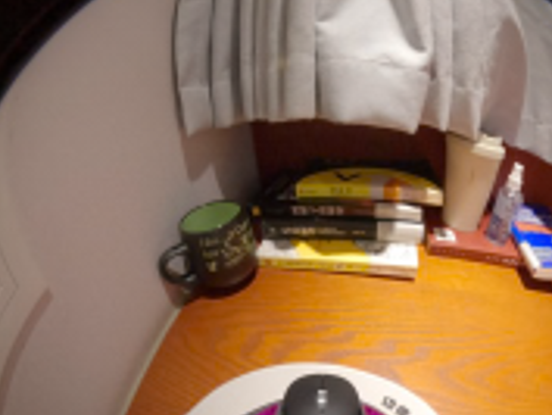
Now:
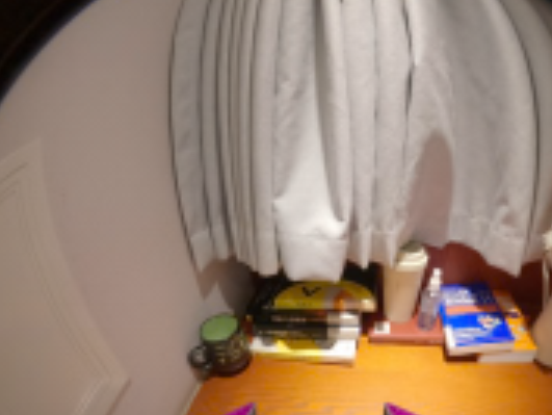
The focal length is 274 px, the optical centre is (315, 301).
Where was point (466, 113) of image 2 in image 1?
[523, 29]
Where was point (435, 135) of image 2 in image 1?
[509, 20]
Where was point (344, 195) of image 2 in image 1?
[423, 26]
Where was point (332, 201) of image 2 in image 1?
[404, 31]
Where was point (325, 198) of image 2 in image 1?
[395, 27]
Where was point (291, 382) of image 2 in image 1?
[322, 302]
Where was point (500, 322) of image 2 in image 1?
out of view
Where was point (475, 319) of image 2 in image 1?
[550, 240]
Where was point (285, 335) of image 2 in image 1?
[311, 234]
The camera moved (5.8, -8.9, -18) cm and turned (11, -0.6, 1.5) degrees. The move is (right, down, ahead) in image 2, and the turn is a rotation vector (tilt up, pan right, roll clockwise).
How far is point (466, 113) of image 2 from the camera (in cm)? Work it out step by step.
Same point in image 1: (523, 29)
Lens distortion: too large to triangulate
Estimated depth ≈ 37.9 cm
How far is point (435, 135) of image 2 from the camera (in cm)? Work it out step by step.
Same point in image 1: (509, 20)
Lens distortion: too large to triangulate
Estimated depth ≈ 32.6 cm
